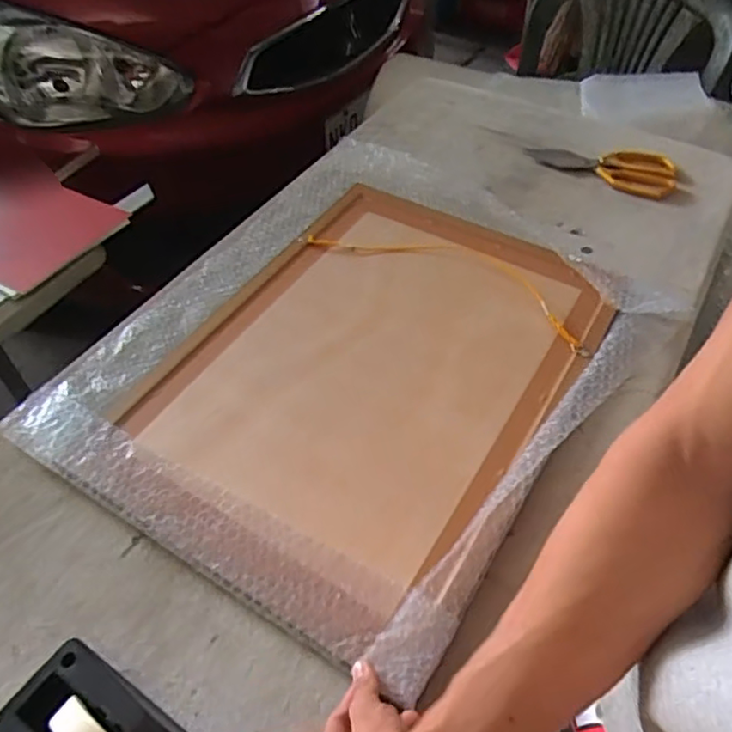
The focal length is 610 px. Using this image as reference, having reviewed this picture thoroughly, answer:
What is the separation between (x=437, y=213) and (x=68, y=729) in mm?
736

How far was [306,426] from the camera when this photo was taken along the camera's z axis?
64.6 cm

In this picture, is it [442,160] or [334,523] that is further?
[442,160]

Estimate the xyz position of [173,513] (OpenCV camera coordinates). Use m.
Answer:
(-0.180, 0.138, 0.570)

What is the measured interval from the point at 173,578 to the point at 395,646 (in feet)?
0.687

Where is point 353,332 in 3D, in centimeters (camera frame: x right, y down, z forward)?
(-1.5, -4.0, 73.3)

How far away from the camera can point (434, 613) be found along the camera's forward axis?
0.513m

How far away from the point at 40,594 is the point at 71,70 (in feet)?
3.449

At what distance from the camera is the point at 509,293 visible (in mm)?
756

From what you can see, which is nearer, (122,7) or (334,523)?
(334,523)

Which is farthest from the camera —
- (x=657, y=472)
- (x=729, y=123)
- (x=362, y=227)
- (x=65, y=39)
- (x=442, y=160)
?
(x=729, y=123)

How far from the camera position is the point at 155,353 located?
725 mm

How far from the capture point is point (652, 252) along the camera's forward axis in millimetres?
863

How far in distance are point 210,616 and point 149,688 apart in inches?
2.74

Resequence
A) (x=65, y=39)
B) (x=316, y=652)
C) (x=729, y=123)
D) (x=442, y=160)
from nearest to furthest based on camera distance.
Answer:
(x=316, y=652)
(x=442, y=160)
(x=65, y=39)
(x=729, y=123)

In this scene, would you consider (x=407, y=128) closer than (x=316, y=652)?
No

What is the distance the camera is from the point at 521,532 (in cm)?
57.8

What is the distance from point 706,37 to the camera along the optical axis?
1.370m

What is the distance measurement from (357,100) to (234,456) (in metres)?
1.229

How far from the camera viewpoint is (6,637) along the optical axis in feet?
1.694

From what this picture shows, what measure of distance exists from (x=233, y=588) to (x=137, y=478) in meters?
0.150

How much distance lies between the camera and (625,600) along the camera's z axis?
0.308m

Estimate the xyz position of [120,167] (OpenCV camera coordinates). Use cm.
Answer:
(-47.6, -38.5, 118.3)
